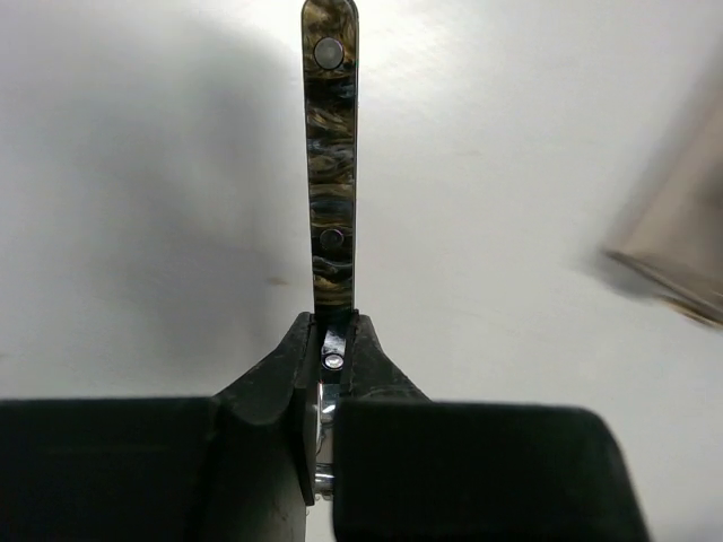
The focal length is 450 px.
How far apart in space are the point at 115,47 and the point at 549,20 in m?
0.163

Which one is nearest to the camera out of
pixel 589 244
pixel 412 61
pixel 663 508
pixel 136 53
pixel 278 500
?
pixel 278 500

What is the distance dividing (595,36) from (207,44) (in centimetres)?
15.7

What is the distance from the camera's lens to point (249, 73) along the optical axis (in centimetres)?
15.9

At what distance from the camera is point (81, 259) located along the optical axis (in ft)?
0.571

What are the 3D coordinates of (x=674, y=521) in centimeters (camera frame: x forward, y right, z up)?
(40.4, 29.6, -22.6)

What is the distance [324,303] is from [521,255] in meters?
0.140

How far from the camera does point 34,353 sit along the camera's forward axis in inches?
7.36

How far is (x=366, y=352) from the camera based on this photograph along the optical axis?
0.343 ft

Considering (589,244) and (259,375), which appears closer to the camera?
(259,375)

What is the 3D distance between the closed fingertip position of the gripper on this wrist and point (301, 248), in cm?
5.7

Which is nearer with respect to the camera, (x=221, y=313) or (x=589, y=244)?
(x=221, y=313)

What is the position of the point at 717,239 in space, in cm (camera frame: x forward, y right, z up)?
(25.6, 21.3, 2.1)

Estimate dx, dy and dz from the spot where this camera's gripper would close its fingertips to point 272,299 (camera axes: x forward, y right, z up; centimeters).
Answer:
(5.4, -3.1, 0.6)

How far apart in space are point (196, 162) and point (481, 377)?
0.631 feet

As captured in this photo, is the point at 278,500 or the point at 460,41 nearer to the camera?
the point at 278,500

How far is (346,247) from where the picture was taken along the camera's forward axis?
0.369ft

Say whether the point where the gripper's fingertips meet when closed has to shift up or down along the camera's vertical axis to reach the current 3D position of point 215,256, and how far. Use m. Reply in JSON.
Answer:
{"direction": "up", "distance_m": 0.025}

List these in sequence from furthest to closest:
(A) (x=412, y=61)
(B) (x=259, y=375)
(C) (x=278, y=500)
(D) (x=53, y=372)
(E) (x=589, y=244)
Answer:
(E) (x=589, y=244) → (D) (x=53, y=372) → (A) (x=412, y=61) → (B) (x=259, y=375) → (C) (x=278, y=500)

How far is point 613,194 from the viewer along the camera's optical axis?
0.223 metres

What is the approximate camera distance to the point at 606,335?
270 millimetres

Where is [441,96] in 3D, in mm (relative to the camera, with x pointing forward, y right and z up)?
(180, 36, 73)

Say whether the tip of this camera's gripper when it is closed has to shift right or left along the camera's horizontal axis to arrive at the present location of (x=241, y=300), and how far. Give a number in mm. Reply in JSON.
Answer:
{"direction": "left", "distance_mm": 45}

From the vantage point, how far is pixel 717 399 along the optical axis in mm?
332

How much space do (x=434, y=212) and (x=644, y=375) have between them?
20.9 centimetres

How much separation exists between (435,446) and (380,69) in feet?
0.542

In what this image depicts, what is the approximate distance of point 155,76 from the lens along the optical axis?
0.500ft
